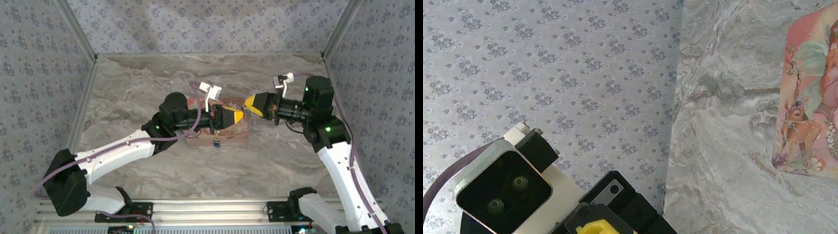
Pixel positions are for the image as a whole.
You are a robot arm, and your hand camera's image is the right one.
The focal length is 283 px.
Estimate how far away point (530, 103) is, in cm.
74.9
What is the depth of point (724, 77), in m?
0.576
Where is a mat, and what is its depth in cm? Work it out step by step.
Location: (809, 105)
Edges: (804, 16), (804, 174)
Span in pixels = 174 - 16 = 158 px
Real span ≈ 17.8 cm
Distance = focal length × real span / span in pixels = 283 × 17.8 / 158 = 31.9 cm
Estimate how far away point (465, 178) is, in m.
0.133
